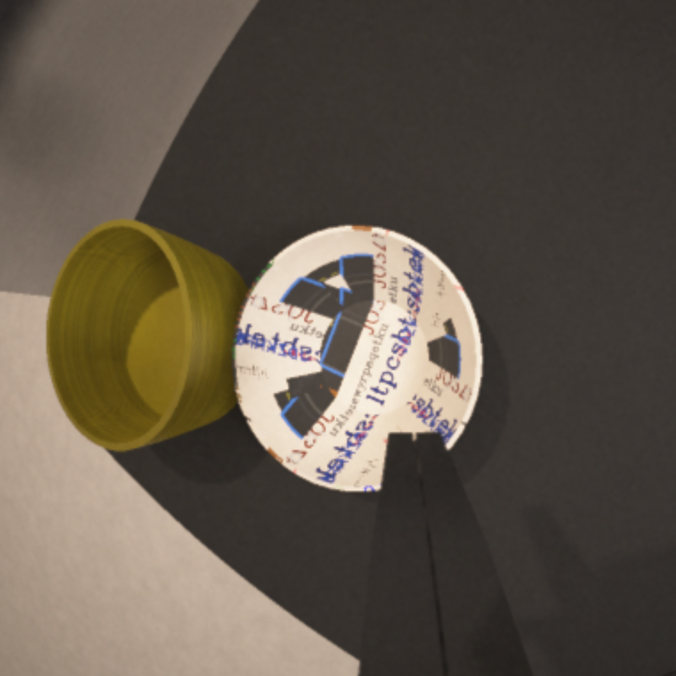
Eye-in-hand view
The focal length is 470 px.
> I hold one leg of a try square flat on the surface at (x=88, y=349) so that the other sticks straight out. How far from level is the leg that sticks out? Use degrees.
4
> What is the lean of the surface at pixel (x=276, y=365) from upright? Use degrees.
36
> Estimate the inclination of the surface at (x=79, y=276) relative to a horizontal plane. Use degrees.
87
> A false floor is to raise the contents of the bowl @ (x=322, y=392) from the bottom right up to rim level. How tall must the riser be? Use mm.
46
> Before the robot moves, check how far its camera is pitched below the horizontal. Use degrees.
68
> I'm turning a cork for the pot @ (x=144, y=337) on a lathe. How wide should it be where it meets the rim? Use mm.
134
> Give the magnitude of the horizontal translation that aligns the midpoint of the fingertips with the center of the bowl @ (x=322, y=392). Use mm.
62
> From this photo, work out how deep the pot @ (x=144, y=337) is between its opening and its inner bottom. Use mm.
71
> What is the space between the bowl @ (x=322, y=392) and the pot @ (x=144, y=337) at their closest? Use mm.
8
